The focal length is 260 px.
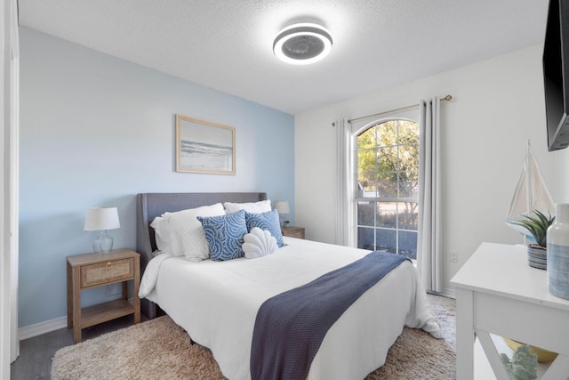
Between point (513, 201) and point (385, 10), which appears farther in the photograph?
point (385, 10)

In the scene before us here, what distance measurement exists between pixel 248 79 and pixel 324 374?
9.59ft

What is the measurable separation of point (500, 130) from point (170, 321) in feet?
11.9

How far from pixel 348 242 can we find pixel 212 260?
6.95 ft

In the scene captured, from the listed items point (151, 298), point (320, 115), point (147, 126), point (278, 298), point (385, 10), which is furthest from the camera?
point (320, 115)

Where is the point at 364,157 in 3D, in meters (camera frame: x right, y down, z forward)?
(1.13, -0.47, 3.75)

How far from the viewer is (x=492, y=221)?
105 inches

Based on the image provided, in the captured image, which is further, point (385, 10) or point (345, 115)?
point (345, 115)

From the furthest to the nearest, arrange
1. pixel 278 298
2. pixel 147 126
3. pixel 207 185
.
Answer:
1. pixel 207 185
2. pixel 147 126
3. pixel 278 298

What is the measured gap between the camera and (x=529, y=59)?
2.44 meters

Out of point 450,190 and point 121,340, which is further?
point 450,190

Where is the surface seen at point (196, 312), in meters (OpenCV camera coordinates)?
(-0.60, 0.84, 1.79)

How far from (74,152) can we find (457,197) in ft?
12.6

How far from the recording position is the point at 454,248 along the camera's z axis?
9.48ft

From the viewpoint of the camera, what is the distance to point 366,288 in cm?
162

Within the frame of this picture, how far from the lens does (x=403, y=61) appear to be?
269 cm

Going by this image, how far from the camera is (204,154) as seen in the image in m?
3.27

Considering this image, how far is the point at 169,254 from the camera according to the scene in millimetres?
2449

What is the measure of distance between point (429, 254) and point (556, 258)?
2.25m

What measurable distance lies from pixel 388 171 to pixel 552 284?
8.91 ft

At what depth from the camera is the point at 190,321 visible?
183 cm

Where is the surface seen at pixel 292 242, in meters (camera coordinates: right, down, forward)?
(0.09, 0.60, 2.99)

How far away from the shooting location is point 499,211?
2.63 m
